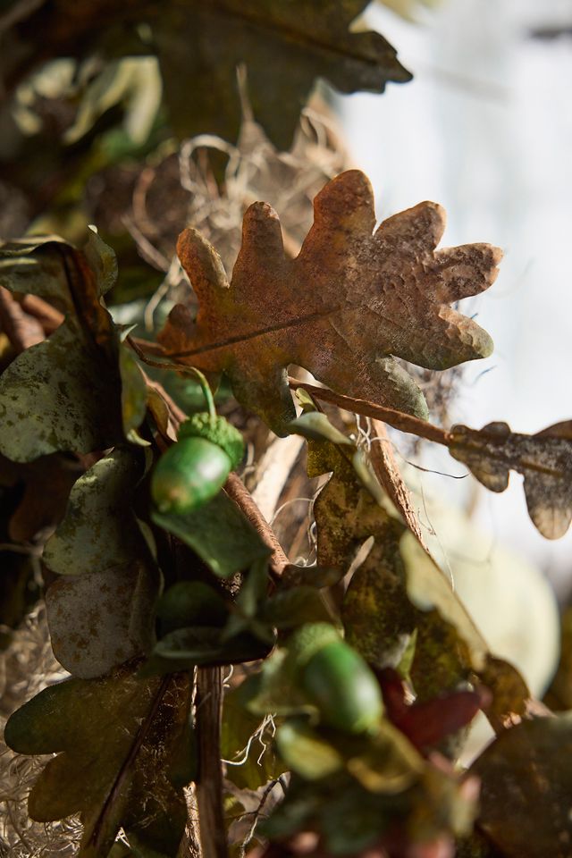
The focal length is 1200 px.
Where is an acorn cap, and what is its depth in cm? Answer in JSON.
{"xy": [214, 434], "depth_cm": 27.3}
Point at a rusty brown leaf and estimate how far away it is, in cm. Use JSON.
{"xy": [332, 304], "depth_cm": 30.2}
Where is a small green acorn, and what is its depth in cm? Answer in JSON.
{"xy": [336, 678], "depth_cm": 23.8}
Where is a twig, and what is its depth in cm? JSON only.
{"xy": [235, 492], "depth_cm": 29.8}
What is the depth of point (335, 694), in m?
0.237
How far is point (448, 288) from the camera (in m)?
0.292
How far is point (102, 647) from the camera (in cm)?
29.1
